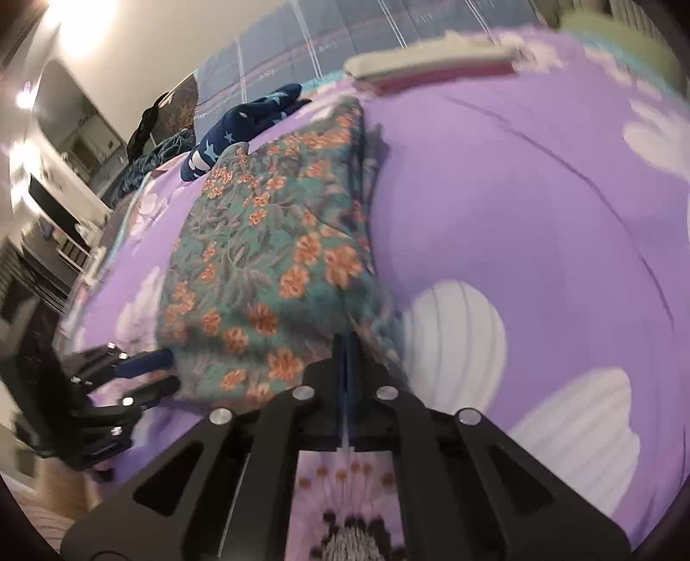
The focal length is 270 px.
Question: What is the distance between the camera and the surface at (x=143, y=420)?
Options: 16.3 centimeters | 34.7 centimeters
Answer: 16.3 centimeters

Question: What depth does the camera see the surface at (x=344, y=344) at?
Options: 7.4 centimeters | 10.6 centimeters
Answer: 10.6 centimeters

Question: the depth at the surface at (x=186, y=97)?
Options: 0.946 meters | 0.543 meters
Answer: 0.946 meters

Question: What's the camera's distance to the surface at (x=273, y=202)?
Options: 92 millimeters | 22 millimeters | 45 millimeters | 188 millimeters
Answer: 188 millimeters

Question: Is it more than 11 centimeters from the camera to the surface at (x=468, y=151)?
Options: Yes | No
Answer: Yes

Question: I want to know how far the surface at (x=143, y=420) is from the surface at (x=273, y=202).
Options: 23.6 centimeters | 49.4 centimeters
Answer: 23.6 centimeters

